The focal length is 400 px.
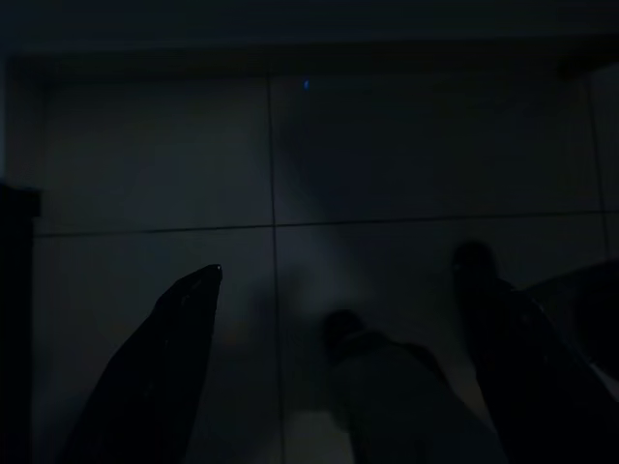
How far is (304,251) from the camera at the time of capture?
0.61 metres

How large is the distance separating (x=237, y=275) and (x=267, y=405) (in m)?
0.20

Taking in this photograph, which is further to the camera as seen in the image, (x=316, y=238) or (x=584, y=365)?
(x=316, y=238)

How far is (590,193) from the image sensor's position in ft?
2.10

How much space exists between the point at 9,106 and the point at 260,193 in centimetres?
38.7

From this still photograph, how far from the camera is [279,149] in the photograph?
2.070ft

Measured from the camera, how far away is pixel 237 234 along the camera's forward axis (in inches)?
24.28

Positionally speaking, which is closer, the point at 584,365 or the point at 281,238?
the point at 584,365

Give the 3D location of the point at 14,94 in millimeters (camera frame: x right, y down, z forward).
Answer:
(-446, -205, 585)

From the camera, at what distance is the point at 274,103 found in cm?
63.8

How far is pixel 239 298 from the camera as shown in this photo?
0.61 metres

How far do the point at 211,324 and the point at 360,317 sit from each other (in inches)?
20.89

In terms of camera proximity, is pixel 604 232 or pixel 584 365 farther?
pixel 604 232

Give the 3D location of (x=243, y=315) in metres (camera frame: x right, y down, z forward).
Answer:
(-0.107, 0.129, 0.604)

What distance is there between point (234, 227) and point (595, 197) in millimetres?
586

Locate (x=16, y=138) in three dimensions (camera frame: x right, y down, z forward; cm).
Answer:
(-44.2, -13.8, 58.5)

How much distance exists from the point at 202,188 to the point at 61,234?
22.9 cm

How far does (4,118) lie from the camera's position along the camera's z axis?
567 millimetres

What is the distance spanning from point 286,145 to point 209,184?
13.8cm

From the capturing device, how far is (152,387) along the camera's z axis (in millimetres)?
69

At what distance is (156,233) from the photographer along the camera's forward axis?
615mm
